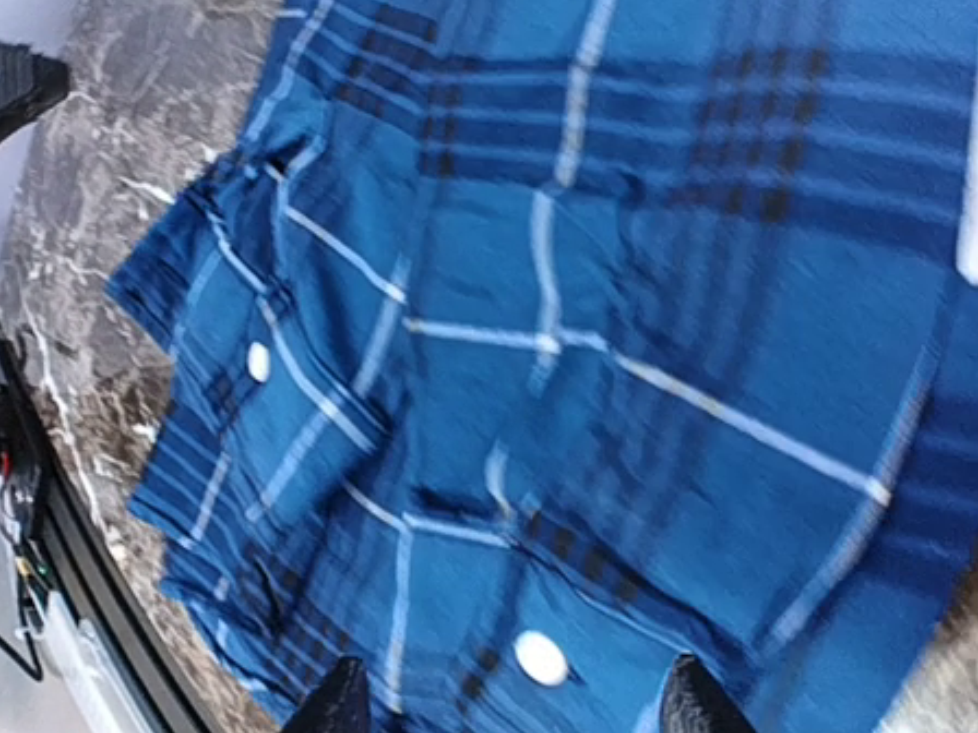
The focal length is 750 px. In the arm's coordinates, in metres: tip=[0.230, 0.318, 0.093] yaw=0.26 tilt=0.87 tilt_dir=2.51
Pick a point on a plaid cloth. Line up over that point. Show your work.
Plaid cloth: at (573, 330)
Where the gripper would land: (701, 606)
Error right in the image ≈ -0.033 m
Error up in the image ≈ 0.062 m
Image right, in the arm's axes = (cos(yaw), sin(yaw)) = (cos(0.26), sin(0.26)) = (0.966, 0.257)
Image up, in the arm's axes = (-sin(yaw), cos(yaw)) = (-0.257, 0.966)
Move = error right × image right + error up × image up = -0.033 × (0.966, 0.257) + 0.062 × (-0.257, 0.966) = (-0.048, 0.051) m
New position = tip + move = (0.230, 0.318) + (-0.048, 0.051) = (0.182, 0.369) m
Distance to move = √((-0.048)² + 0.051²) = 0.070 m
Lined up before the move (within 0.02 m)? 0.070 ≥ 0.02, so no
